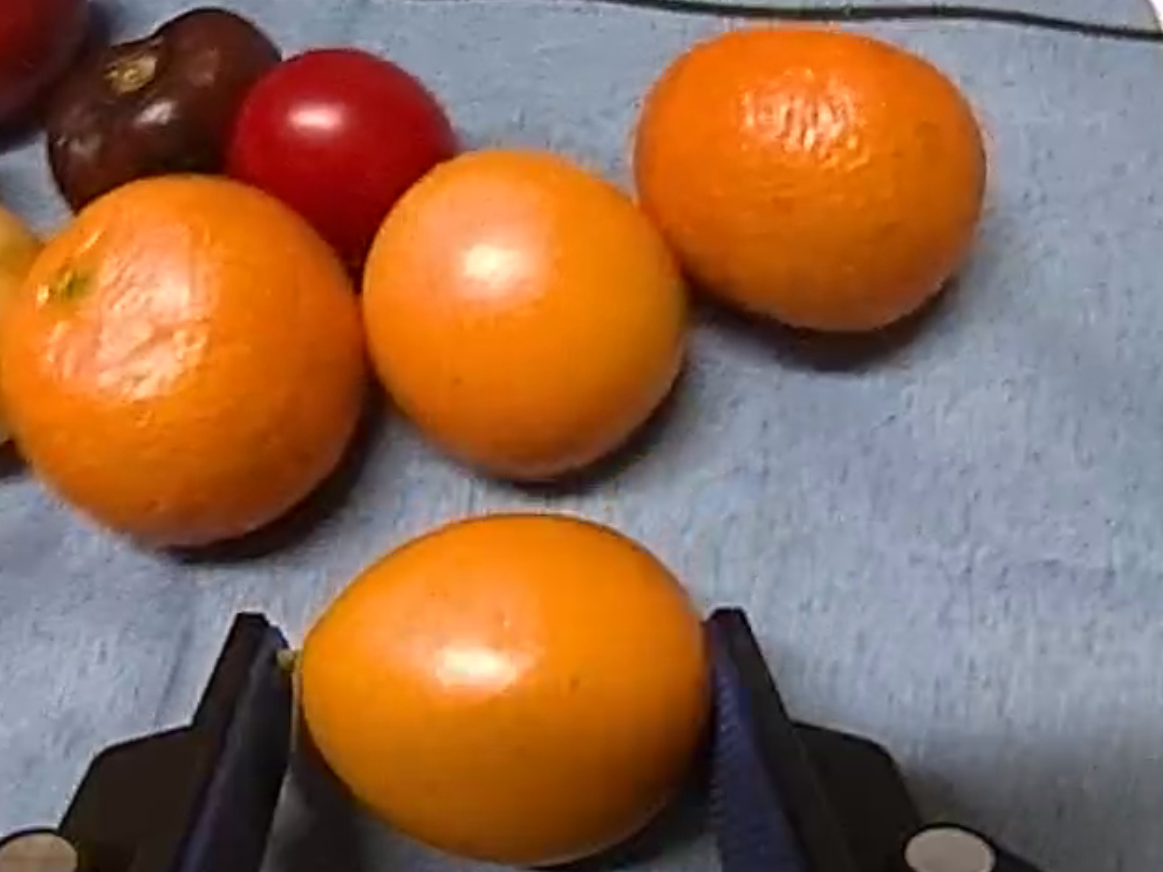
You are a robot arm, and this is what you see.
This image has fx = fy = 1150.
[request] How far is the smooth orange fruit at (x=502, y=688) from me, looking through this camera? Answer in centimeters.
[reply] 9.7 centimeters from the camera.
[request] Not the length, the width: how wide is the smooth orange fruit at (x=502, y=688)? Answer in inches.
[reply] That'd be about 1.5 inches.
